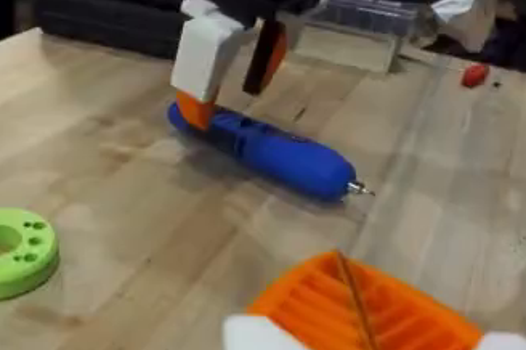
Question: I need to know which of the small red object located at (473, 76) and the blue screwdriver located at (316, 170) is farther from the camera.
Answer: the small red object

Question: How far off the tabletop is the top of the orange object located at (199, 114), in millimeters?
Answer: approx. 71 mm

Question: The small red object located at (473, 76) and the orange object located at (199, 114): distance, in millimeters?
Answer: approx. 473 mm

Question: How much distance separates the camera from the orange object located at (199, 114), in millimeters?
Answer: approx. 524 mm

